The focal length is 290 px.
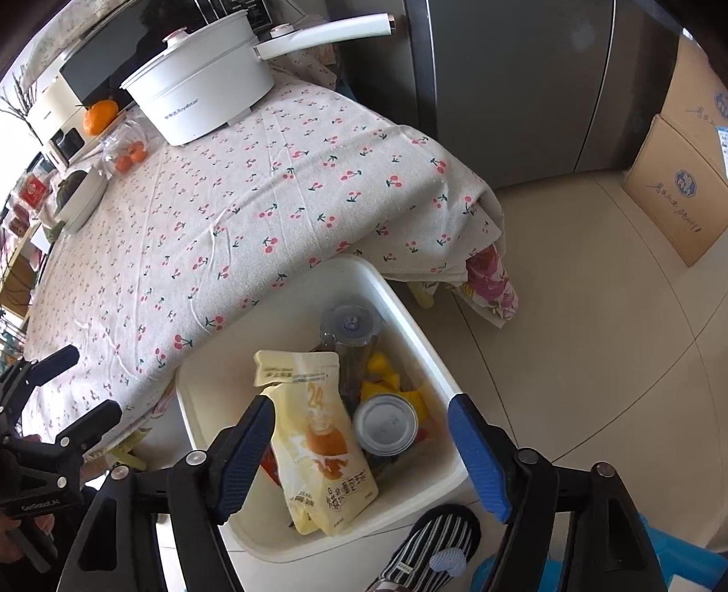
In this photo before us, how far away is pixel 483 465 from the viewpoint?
7.1 cm

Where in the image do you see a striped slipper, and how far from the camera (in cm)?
(431, 553), 28.7 cm

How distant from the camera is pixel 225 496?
56 millimetres

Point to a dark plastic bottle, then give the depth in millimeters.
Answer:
(351, 341), 277 millimeters

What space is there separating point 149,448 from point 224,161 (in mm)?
619

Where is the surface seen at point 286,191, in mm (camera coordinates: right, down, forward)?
(-69, -96, 246)

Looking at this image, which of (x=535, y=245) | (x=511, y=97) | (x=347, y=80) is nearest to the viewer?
(x=511, y=97)

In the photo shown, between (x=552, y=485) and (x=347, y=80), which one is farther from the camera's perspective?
(x=347, y=80)

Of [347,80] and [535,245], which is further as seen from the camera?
[347,80]

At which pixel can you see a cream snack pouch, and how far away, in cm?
(318, 445), 20.7 cm

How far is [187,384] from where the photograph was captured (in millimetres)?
240

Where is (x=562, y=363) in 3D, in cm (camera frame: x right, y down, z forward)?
(35.4, 11.1, 42.0)

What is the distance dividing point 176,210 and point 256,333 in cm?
18.8

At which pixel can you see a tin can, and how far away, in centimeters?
(386,423), 25.3 centimeters

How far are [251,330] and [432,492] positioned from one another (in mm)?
220

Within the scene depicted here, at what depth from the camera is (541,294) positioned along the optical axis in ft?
1.579

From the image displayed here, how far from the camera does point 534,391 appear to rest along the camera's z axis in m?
0.411

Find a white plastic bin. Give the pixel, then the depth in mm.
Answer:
(421, 341), 215 mm

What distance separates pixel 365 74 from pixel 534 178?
18.46 inches

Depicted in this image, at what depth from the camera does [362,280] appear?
26.9 centimetres

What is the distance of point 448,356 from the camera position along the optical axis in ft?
1.526

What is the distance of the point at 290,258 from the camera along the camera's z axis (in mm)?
212
